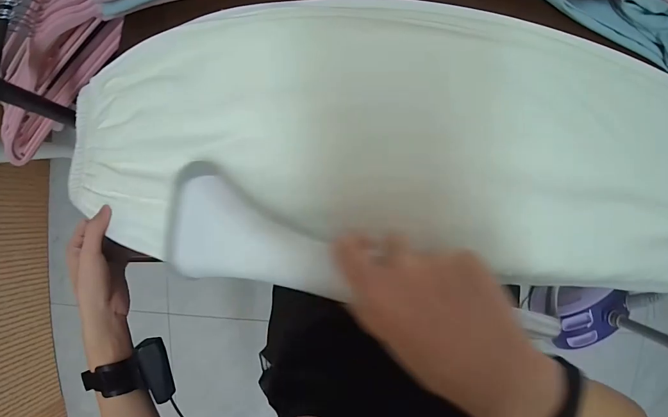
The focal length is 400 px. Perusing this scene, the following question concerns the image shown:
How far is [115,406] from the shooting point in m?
0.328

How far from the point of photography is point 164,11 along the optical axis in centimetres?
38.5

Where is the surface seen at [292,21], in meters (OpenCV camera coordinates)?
(-0.039, -0.186, 0.355)

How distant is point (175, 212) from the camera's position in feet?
1.076

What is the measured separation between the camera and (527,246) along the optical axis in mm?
336

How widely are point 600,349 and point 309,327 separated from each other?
1179mm

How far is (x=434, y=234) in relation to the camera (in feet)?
1.116

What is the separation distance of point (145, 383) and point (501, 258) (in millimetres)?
387

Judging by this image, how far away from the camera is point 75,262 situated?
1.152 feet

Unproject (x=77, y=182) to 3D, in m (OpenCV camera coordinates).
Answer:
(-0.288, -0.044, 0.380)

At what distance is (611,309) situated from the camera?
30.87 inches

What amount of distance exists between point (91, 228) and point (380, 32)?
0.345 m

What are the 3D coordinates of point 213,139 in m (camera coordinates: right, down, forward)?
(-0.111, -0.068, 0.354)

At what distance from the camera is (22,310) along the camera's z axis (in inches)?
41.92

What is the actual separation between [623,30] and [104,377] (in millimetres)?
696

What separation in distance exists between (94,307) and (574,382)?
42.5 cm

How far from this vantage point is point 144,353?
0.360 m
